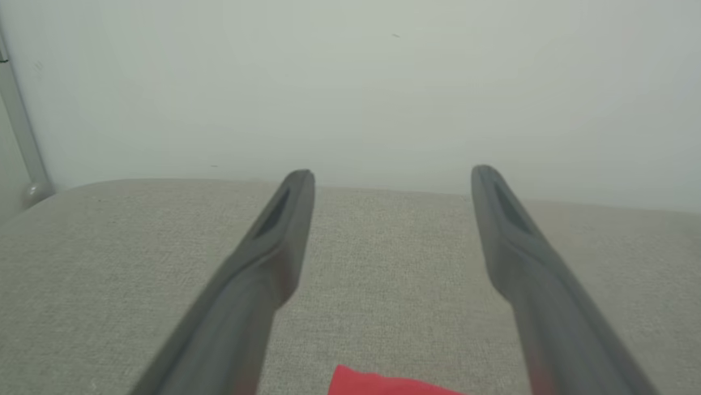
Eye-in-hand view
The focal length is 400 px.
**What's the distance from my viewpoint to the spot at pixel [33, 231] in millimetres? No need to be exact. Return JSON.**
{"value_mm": 423}

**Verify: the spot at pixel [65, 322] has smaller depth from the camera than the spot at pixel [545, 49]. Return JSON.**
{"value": true}

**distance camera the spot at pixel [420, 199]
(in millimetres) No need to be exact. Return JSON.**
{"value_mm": 471}

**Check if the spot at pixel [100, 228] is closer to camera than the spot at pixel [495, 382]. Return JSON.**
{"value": false}

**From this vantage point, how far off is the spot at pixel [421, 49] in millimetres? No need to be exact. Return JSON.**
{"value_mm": 548}

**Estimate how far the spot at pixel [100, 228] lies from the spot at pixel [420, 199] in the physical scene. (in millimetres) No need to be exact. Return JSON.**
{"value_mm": 324}

